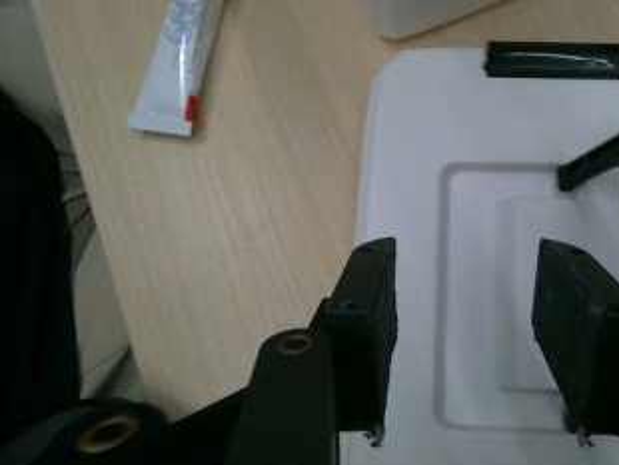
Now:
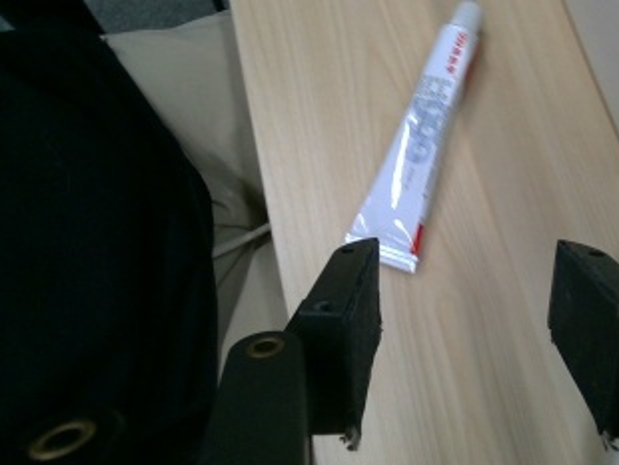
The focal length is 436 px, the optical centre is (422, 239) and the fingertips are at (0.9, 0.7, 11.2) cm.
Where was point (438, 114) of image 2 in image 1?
[195, 2]
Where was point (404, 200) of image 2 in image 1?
[174, 77]
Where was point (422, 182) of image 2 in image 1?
[187, 61]
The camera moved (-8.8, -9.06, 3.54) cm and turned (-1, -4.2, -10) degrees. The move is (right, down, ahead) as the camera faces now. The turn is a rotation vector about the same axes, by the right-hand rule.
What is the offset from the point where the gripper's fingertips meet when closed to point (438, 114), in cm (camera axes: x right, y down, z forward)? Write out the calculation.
In image 1: (195, 2)
Lens distortion: small
Without the rotation = (195, 2) rotated by (1, 4.2, 10) degrees = (276, -33)
Parallax in x = 276 − 438 = -162 px
Pixels from centre = 276 − 422 = -146 px
Depth = (focal length × move right − pixels from centre × move ahead) ÷ parallax = (436 × (-8.8) − (-146) × 3.54) ÷ (-162) = (-3836.8 − (-516.84)) ÷ (-162) = -3319.96 ÷ (-162) = 20.5 cm
Right of the camera = (x − centre x) × depth ÷ focal length = (438 − 422) × 20.5 ÷ 436 = 0.8 cm
Down from the camera = (y − centre y) × depth ÷ focal length = (114 − 239) × 20.5 ÷ 436 = -5.9 cm
From the fingertips = (right, down, depth) − fingertips = (0.8, -5.9, 20.5) − (0.9, 0.7, 11.2) = (-0.1, -6.6, 9.3) cm
Would the fingertips close on that exact spot? no
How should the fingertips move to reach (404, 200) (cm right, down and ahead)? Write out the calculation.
In image 1: (174, 77)
Lens distortion: small
Without the rotation = (174, 77) rotated by (1, 4.2, 10) degrees = (244, 37)
Parallax in y = 37 − 200 = -163 px
Pixels from centre = 37 − 239 = -202 px
Depth = (focal length × move down − pixels from centre × move ahead) ÷ parallax = (436 × (-9.06) − (-202) × 3.54) ÷ (-163) = (-3950.16 − (-715.08)) ÷ (-163) = -3235.08 ÷ (-163) = 19.8 cm
Right of the camera = (x − centre x) × depth ÷ focal length = (404 − 422) × 19.8 ÷ 436 = -0.8 cm
Down from the camera = (y − centre y) × depth ÷ focal length = (200 − 239) × 19.8 ÷ 436 = -1.8 cm
From the fingertips = (right, down, depth) − fingertips = (-0.8, -1.8, 19.8) − (0.9, 0.7, 11.2) = (-1.7, -2.5, 8.6) cm
Would the fingertips close on that exact spot? no
